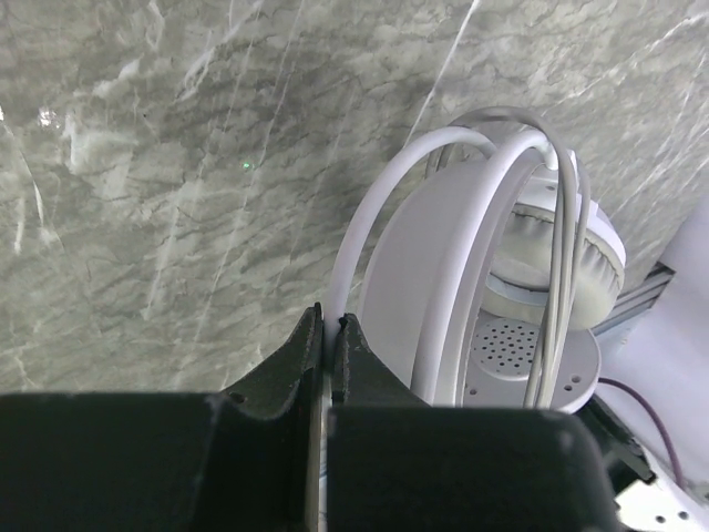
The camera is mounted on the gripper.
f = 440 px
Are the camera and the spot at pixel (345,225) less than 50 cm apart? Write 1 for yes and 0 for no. 1
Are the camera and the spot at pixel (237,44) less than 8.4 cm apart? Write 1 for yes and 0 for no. 0
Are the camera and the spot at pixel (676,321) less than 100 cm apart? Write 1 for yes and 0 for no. 1
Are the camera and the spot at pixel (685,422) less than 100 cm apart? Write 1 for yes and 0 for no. 1
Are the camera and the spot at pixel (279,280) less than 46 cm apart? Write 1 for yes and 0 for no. 1
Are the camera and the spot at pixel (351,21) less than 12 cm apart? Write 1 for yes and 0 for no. 0
